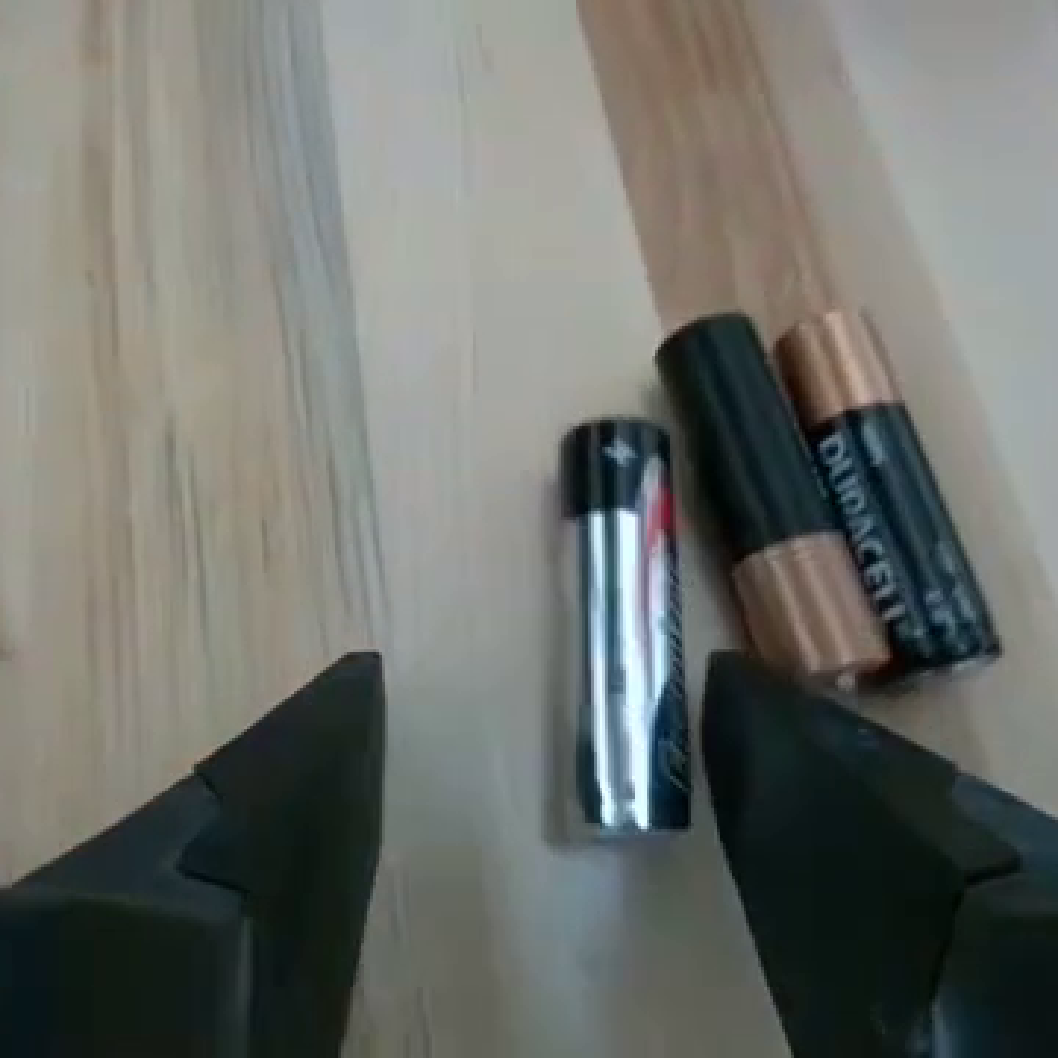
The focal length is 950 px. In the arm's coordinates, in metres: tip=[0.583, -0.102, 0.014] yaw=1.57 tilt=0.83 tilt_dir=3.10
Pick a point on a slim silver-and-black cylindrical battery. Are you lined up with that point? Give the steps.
Slim silver-and-black cylindrical battery: at (627, 624)
Going straight down, the gripper lands at: (536, 708)
Gap right in the picture ≈ 0.009 m
Gap up in the picture ≈ 0.006 m
Picture right, in the arm's axes = (cos(yaw), sin(yaw)) = (cos(1.57), sin(1.57)) = (0.001, 1.000)
Picture up, in the arm's axes = (-sin(yaw), cos(yaw)) = (-1.000, 0.001)
Move = gap right * picture right + gap up * picture up = 0.009 * (0.001, 1.000) + 0.006 * (-1.000, 0.001) = (-0.006, 0.009) m
Goal = tip + move = (0.583, -0.102) + (-0.006, 0.009) = (0.577, -0.093) m
Distance to move = sqrt((-0.006)^2 + 0.009^2) = 0.011 m
Lined up (within 0.02 m)? 0.011 < 0.02, so yes
